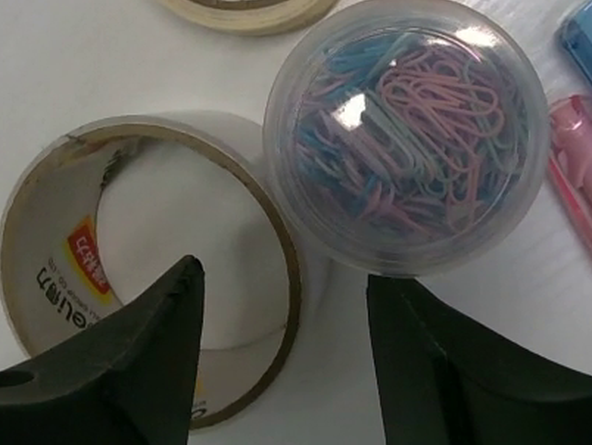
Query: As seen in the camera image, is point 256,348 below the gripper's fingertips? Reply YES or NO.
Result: YES
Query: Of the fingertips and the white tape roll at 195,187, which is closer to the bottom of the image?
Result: the fingertips
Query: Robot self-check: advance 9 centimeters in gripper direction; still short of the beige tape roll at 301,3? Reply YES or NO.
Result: NO
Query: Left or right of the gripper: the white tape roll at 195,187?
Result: left
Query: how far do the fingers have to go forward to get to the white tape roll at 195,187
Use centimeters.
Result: 3.9
